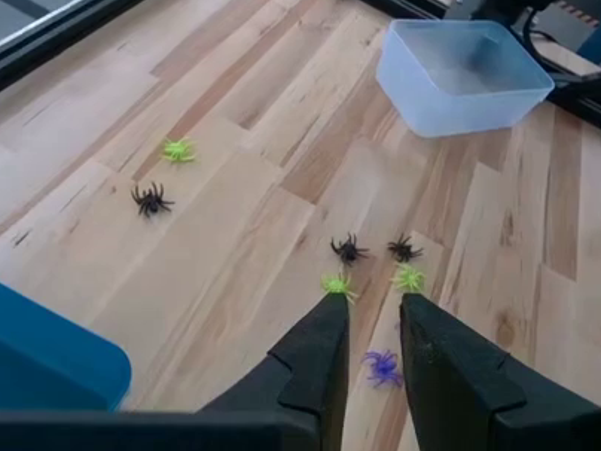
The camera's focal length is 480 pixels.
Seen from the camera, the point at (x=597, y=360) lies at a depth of 41.5 cm.
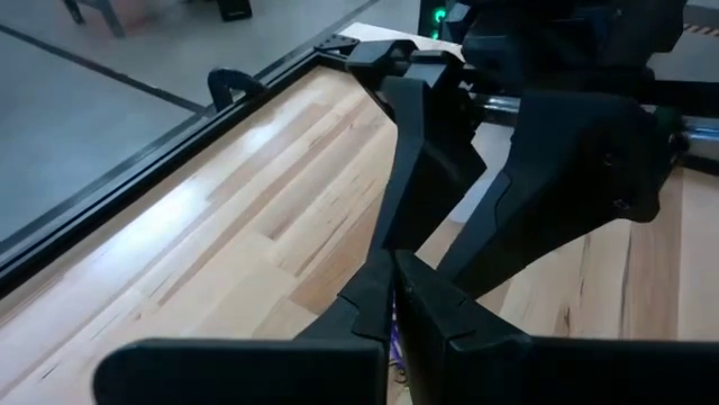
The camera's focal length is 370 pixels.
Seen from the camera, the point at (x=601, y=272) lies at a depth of 34.4 cm.
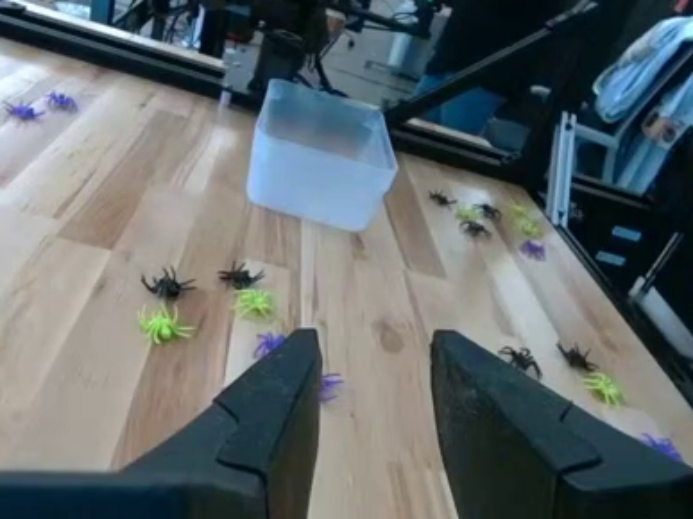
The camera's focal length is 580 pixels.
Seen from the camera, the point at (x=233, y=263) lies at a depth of 42.5 cm.
